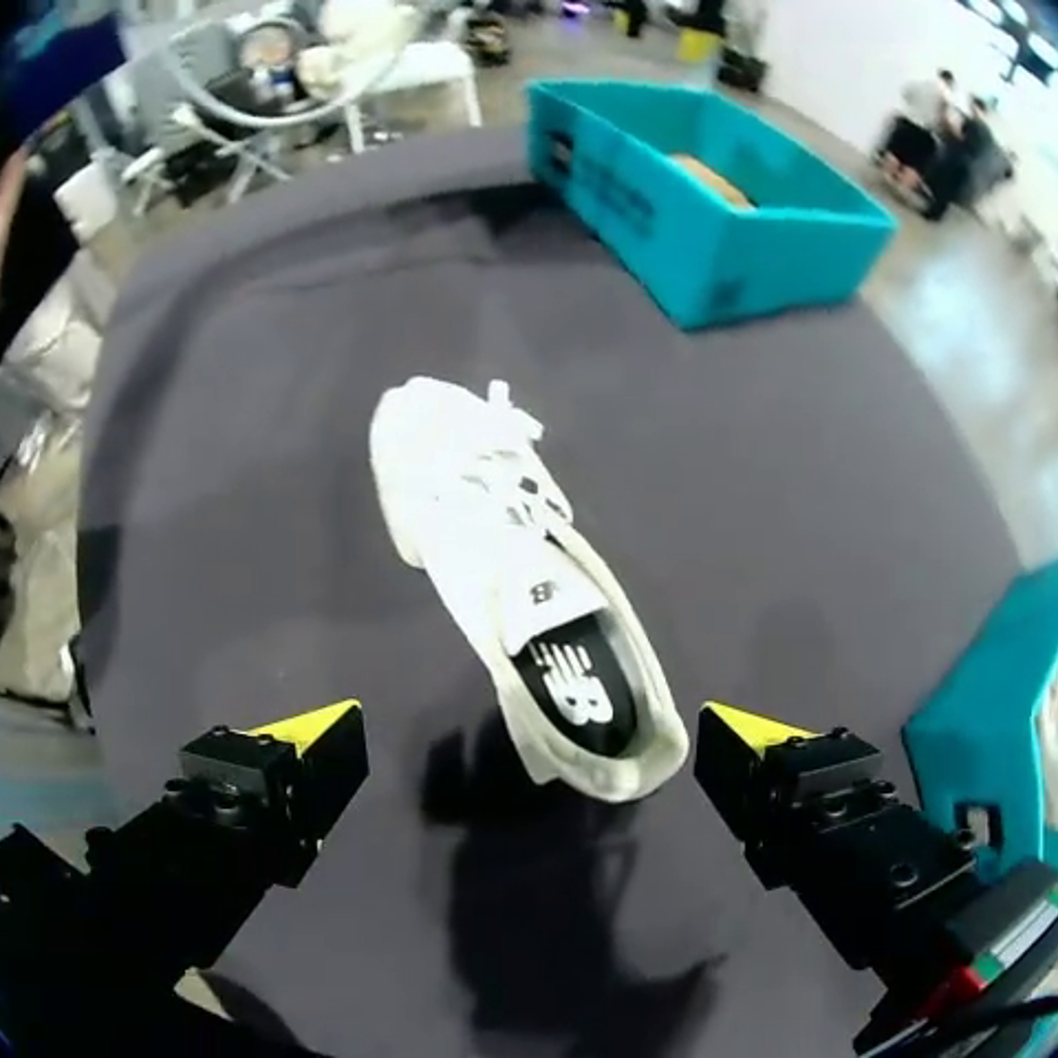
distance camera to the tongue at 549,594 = 20.1 centimeters
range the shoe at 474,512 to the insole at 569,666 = 10.2 centimeters
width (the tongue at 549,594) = 4.3 centimeters
